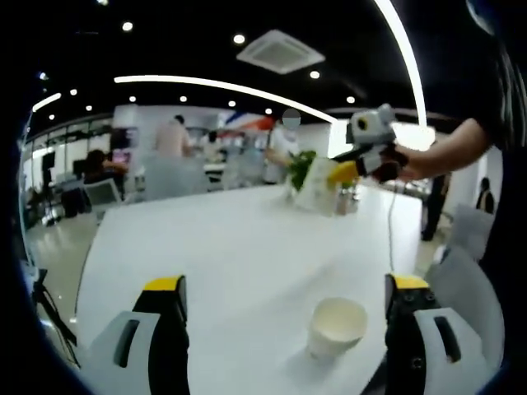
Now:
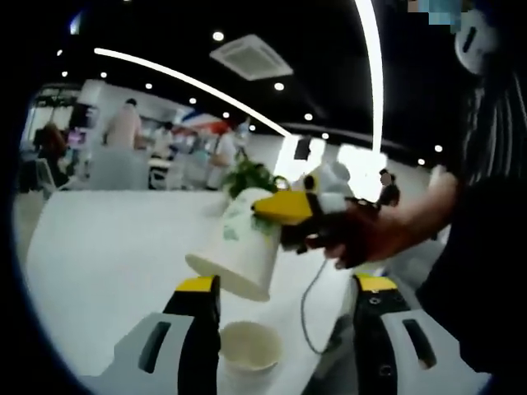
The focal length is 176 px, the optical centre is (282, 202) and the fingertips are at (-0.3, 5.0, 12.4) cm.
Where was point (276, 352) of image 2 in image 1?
[362, 326]
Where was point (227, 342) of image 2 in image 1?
[318, 316]
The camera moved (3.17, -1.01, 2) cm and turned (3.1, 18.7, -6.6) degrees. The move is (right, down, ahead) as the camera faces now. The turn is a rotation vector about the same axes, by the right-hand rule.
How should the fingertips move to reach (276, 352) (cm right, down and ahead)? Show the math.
Match in image 1: (362, 326)
Lens distortion: too large to triangulate
Estimated depth ≈ 14.6 cm
Right of the camera ≈ -0.7 cm
Down from the camera ≈ 17.1 cm
Offset = (right, down, depth) - fingertips = (-0.7, 17.1, 14.6) - (-0.3, 5.0, 12.4) = (-0.4, 12.1, 2.2) cm
Would closing now pinch that exact spot? no
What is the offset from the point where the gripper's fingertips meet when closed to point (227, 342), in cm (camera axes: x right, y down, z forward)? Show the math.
Match in image 1: (318, 316)
Lens distortion: too large to triangulate
Estimated depth ≈ 14.4 cm
Right of the camera ≈ -6.2 cm
Down from the camera ≈ 15.8 cm
Offset = (right, down, depth) - fingertips = (-6.2, 15.8, 14.4) - (-0.3, 5.0, 12.4) = (-5.9, 10.8, 2.0) cm
Would closing now pinch that exact spot? no
